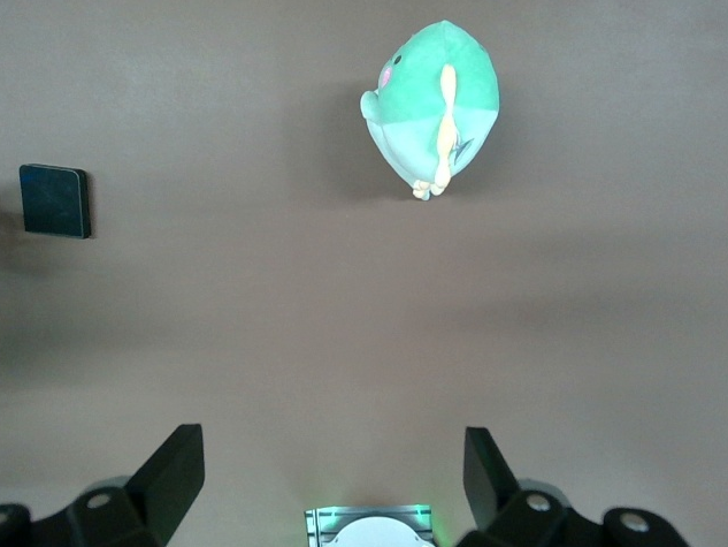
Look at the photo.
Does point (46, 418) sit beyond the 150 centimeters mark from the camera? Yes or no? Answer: no
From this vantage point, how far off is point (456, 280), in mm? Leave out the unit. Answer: 576
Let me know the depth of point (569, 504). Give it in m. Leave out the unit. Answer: 0.673
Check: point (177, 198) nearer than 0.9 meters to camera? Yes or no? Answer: yes
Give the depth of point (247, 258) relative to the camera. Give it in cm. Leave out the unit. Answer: 57.3
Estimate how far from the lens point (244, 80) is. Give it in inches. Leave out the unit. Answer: 20.2
